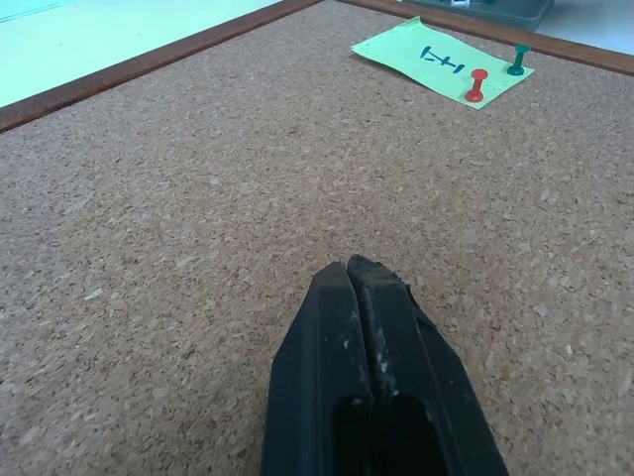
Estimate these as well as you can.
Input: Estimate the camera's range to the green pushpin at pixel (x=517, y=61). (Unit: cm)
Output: 17.7 centimeters
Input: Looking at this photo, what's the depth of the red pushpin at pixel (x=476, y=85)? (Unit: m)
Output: 0.163 meters
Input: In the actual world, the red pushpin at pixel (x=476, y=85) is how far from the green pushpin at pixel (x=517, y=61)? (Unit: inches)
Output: 1.3 inches
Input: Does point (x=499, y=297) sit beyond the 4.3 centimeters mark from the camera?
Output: yes
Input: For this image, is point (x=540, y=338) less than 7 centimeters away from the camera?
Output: no
